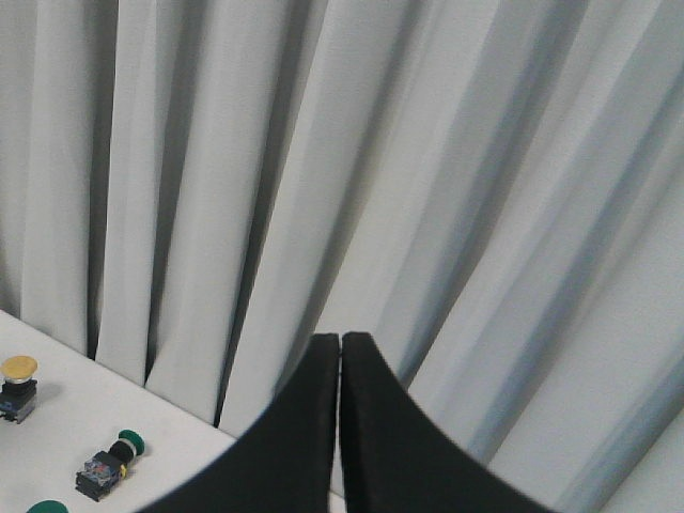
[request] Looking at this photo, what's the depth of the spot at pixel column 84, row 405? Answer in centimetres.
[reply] approx. 71.2cm
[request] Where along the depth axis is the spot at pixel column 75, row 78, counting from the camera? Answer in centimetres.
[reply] approx. 60.2cm
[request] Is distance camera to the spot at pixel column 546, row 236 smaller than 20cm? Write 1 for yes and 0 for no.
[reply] 0
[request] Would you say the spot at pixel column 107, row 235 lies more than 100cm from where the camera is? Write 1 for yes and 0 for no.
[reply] 0
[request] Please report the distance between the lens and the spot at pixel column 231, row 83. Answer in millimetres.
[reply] approx. 529mm
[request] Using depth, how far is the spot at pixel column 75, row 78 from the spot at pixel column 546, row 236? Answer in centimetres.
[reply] approx. 53.5cm
